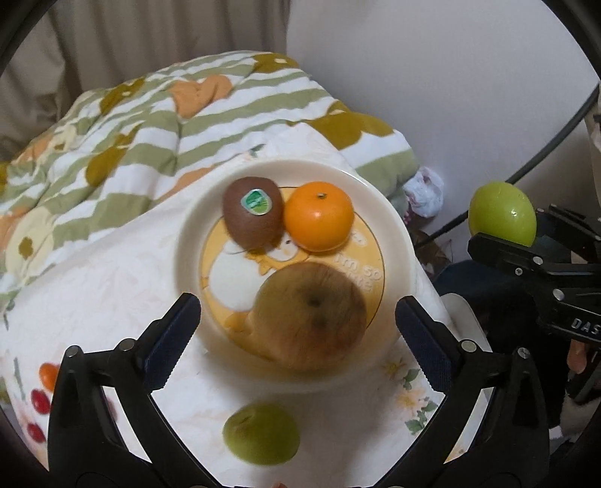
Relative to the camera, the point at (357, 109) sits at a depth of 79.0 cm.
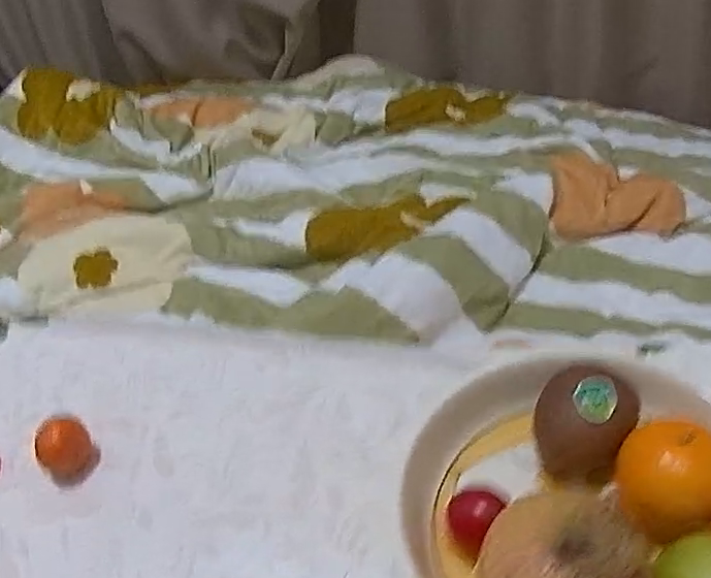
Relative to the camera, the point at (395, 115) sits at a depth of 115.1 cm.
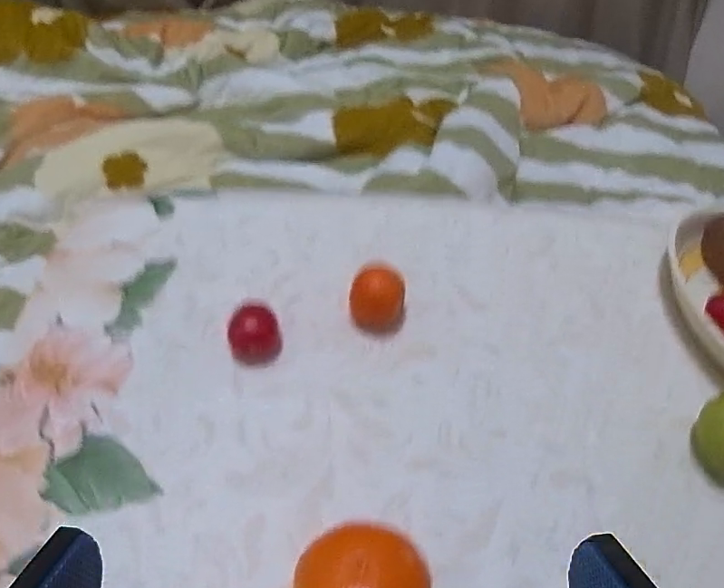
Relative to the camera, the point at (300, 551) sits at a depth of 24.0 cm.
